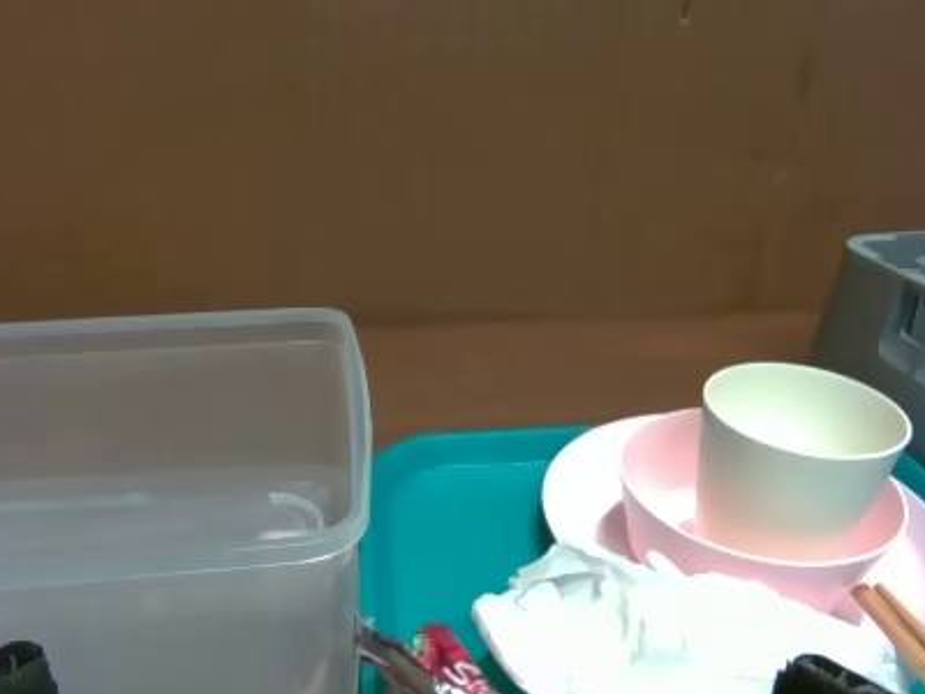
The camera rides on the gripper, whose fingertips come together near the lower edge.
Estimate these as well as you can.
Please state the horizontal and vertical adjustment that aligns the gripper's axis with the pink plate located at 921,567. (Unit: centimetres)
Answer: It's 22.6 centimetres right and 13.5 centimetres down.
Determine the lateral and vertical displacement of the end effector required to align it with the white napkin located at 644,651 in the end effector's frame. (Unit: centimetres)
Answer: Shift 7.8 centimetres right and 11.4 centimetres down.
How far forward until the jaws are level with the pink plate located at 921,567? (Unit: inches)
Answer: Looks like 7.9 inches.
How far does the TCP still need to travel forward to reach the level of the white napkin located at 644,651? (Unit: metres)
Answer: Approx. 0.128 metres.
